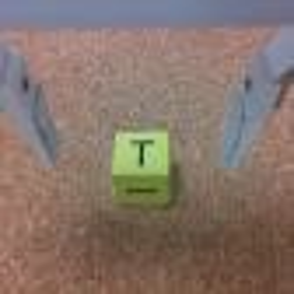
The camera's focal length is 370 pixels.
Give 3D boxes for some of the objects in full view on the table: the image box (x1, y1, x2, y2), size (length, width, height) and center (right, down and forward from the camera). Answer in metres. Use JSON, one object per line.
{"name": "yellow-green letter cube", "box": [112, 130, 172, 206], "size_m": [0.035, 0.033, 0.033], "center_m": [-0.002, 0.015, 0.237]}

